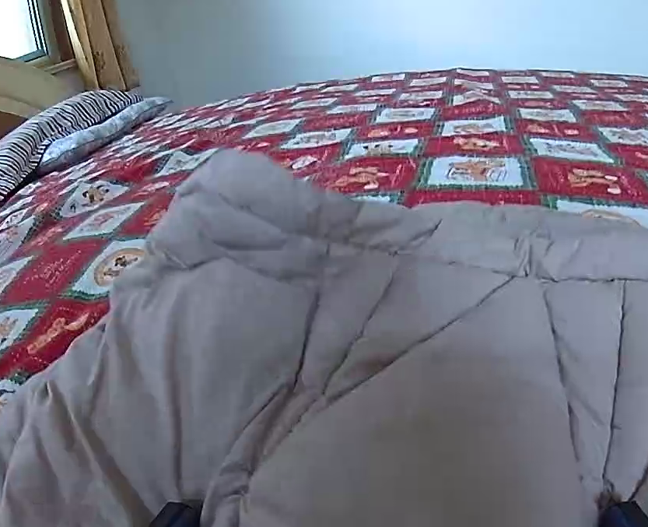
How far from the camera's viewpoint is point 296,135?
0.639 meters

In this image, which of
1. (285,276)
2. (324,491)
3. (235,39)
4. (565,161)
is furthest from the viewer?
(235,39)

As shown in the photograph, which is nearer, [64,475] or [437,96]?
[64,475]

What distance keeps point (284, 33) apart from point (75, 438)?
218.6cm

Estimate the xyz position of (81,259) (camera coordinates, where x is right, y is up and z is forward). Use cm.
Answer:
(-23.4, 1.5, 42.1)

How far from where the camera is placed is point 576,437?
95mm

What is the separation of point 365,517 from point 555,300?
3.48 inches

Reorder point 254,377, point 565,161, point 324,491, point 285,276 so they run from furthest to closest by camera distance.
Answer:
point 565,161 > point 285,276 > point 254,377 > point 324,491

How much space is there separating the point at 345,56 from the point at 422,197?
1.858 m

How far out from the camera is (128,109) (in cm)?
130.4

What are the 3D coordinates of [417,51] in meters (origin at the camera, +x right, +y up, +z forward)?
(0.360, 0.930, 1.903)

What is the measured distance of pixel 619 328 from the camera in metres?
0.119

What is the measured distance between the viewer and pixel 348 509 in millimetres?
83

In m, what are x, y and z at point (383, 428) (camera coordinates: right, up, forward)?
(0.012, -0.035, 0.097)

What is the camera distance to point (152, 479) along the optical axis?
10.0cm

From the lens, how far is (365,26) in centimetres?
190.4

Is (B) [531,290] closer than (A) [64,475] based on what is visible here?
No

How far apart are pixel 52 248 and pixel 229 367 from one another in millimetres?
447

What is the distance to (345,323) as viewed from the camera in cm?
12.7

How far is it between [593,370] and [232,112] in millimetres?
1002

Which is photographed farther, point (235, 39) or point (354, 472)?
point (235, 39)

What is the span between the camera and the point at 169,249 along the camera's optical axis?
0.144 meters

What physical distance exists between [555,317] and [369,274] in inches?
2.20
